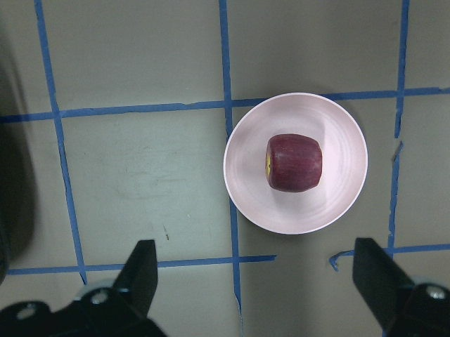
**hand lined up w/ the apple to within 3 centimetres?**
No

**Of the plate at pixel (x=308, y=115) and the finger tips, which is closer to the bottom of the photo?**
The finger tips

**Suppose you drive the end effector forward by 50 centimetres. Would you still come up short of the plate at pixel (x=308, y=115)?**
No

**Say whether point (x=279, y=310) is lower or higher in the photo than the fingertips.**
Lower

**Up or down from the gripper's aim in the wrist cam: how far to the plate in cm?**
Up 4.7 centimetres

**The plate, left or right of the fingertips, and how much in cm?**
Right 8.9 centimetres

